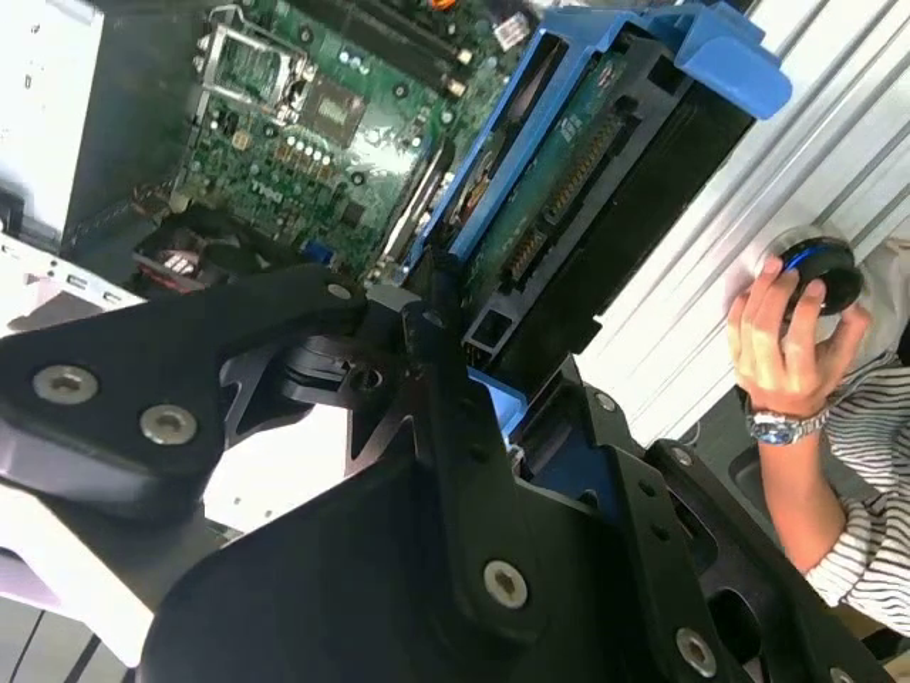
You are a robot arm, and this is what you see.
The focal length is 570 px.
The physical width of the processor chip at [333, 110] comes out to 1.6 in.
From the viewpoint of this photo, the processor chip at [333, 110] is 16.6 in away.
